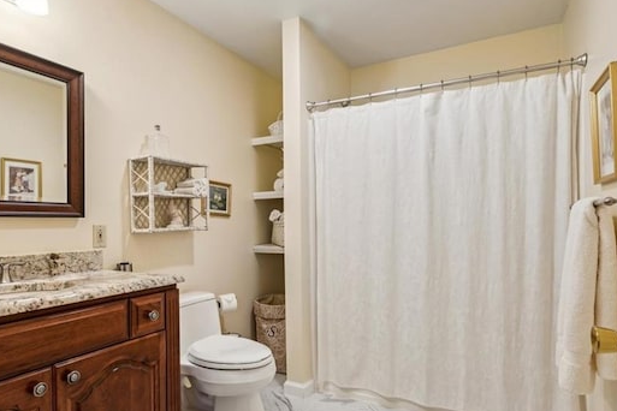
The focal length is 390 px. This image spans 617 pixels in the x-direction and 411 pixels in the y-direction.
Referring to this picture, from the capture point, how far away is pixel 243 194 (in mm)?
2844

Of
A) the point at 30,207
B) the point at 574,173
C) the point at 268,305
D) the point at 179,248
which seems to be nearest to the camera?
the point at 30,207

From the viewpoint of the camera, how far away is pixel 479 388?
2.04 meters

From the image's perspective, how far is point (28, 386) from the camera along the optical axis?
1041 millimetres

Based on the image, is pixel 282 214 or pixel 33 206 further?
pixel 282 214

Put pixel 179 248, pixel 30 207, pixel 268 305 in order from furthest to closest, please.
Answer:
pixel 268 305 → pixel 179 248 → pixel 30 207

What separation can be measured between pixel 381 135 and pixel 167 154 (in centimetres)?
124

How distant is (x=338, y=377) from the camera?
2383 mm

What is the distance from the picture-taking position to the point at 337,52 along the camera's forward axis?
294 centimetres

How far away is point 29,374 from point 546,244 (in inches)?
84.9

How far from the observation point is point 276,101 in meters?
3.30

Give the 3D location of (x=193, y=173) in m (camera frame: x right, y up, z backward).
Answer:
(-0.73, 0.20, -2.42)

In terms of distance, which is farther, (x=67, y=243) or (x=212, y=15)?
(x=212, y=15)

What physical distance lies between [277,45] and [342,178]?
3.58ft

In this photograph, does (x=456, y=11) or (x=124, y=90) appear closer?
(x=124, y=90)

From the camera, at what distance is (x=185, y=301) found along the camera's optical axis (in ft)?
6.77

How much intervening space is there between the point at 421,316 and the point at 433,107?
117 cm

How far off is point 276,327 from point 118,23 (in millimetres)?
2052

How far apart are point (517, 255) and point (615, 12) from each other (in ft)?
3.57

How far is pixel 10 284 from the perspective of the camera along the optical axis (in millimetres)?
1269

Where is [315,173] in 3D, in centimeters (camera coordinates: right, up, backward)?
(4, 20, -251)

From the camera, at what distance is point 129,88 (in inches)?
79.2

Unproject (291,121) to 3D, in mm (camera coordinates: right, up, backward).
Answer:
(-110, 526, -2480)
